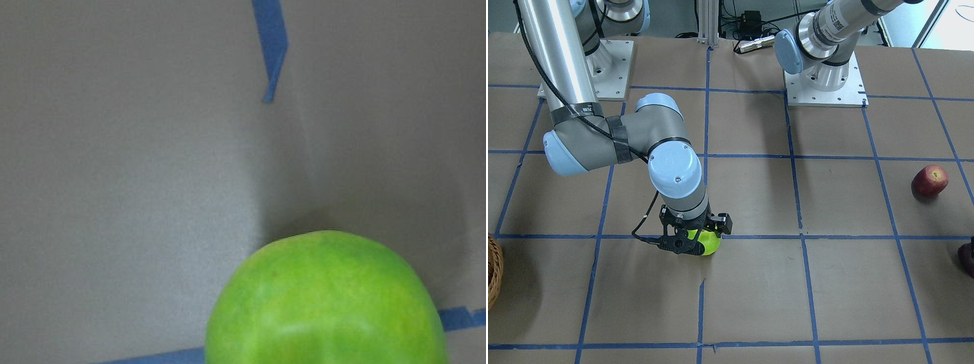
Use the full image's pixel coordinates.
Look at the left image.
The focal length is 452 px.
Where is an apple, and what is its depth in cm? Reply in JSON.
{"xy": [328, 325], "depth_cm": 12.2}
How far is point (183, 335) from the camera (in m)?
0.196
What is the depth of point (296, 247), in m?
0.143
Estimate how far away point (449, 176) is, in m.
0.169
